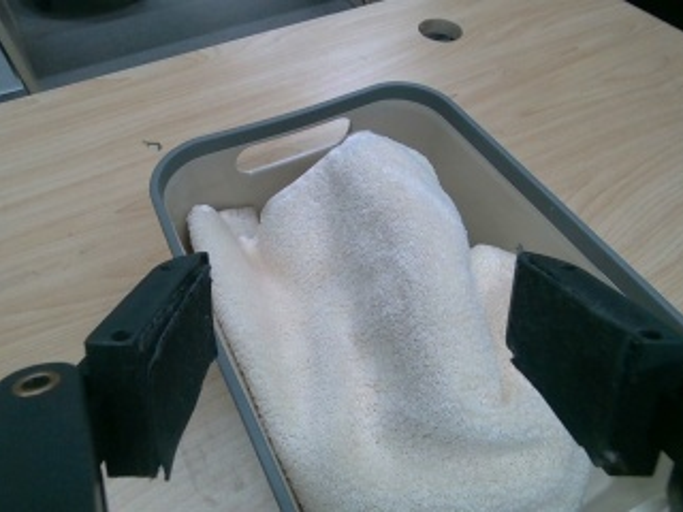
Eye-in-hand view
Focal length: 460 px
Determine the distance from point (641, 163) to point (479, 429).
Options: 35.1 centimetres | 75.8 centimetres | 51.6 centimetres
35.1 centimetres
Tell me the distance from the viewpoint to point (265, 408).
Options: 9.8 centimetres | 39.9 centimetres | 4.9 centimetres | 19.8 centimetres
19.8 centimetres
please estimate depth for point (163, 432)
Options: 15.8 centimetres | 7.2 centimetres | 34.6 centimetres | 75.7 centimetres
7.2 centimetres
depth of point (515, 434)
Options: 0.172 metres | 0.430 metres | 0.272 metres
0.172 metres
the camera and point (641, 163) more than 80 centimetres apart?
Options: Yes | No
No
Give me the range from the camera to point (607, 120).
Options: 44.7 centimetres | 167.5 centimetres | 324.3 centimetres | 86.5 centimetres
44.7 centimetres
